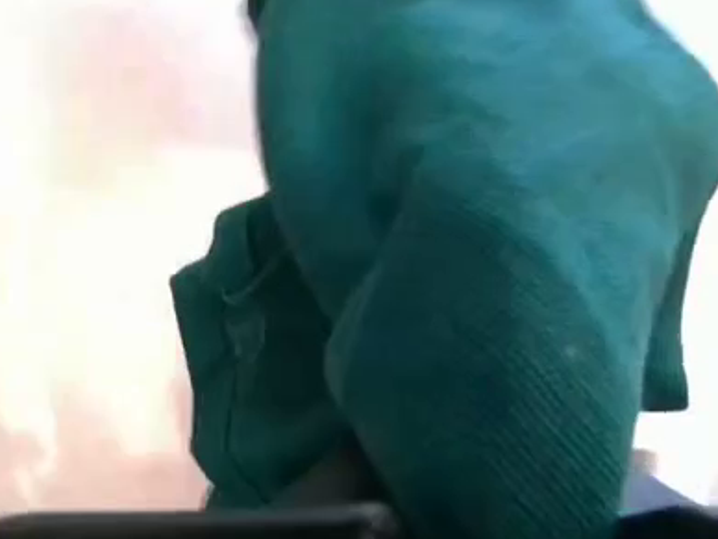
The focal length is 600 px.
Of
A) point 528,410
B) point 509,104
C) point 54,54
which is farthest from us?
point 54,54

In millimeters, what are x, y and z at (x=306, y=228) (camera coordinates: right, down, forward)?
(-8, -7, 99)

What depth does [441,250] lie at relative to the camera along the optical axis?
0.239 ft

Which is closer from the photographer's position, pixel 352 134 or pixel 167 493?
pixel 352 134

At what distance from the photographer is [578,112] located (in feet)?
0.287

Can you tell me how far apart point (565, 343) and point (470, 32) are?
55 millimetres

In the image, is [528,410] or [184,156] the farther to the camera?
[184,156]

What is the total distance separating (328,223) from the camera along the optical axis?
0.097 m

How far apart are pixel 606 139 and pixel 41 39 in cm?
23.3

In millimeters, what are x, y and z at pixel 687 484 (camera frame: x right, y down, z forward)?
(150, 98, 260)

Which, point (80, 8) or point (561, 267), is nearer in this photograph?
point (561, 267)

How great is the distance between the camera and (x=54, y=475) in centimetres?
19.5

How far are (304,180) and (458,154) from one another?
3.0cm

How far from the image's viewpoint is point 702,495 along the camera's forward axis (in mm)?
261

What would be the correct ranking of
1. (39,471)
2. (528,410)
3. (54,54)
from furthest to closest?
1. (54,54)
2. (39,471)
3. (528,410)

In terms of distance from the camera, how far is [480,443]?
0.064 m

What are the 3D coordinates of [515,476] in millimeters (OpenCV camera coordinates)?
(17, 22, 62)

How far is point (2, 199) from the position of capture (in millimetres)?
217

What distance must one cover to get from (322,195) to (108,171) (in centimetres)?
16.2

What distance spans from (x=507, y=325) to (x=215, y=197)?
191 millimetres

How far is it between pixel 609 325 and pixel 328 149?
0.052 m

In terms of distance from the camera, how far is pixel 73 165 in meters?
0.228

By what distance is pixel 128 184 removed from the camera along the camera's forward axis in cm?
23.2
